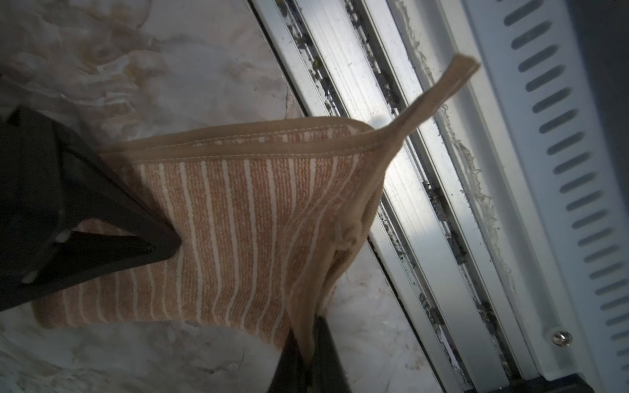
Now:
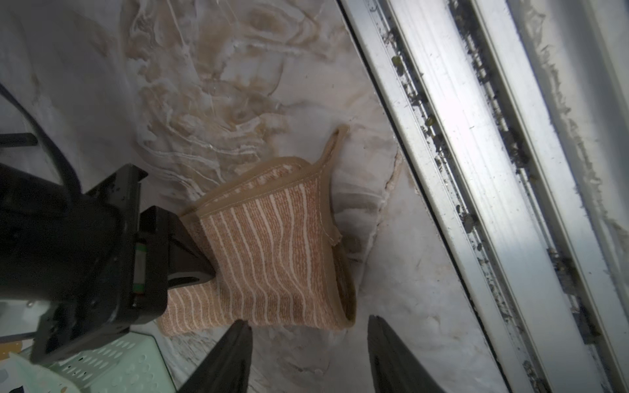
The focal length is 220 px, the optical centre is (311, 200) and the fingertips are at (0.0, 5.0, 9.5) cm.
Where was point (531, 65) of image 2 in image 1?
[388, 6]
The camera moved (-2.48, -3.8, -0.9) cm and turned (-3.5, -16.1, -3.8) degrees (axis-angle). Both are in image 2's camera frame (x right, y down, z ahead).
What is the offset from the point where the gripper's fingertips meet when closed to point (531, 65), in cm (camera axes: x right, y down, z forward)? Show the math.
In image 1: (388, 6)
Lens distortion: small
Corrected for the turn = (388, 6) rotated by (3.5, 16.1, 3.8) degrees = (493, -48)
Shift in y = -48 - 65 = -113 px
Pixels from centre = -48 - 200 = -248 px
Depth = (focal length · move down - pixels from centre · move ahead) / shift = (220 · (-3.8) - (-248) · (-0.9)) / (-113) = (-836 - 223.2) / (-113) = -1059.2 / (-113) = 9.4 cm
Right of the camera ≈ 9.4 cm
Down from the camera ≈ -5.4 cm
Offset = (right, down, depth) - fingertips = (9.4, -5.4, 9.4) - (0.0, 5.0, 9.5) = (9.4, -10.4, -0.1) cm
Between the fingers? no
